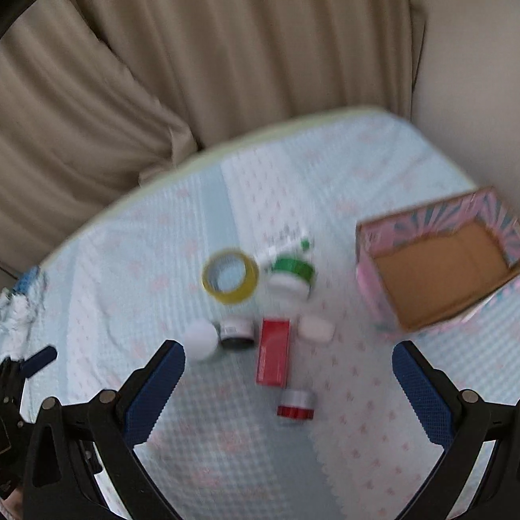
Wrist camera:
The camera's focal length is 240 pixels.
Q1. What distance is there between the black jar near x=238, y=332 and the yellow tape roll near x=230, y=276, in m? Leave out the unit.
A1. 0.117

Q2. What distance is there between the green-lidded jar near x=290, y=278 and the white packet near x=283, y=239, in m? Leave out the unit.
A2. 0.081

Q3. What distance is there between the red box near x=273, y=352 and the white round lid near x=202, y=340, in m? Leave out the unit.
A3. 0.137

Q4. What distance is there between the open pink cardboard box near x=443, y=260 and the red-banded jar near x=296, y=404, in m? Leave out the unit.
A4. 0.340

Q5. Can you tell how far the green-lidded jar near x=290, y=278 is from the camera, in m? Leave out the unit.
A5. 0.377

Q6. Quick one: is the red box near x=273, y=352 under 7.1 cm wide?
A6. yes

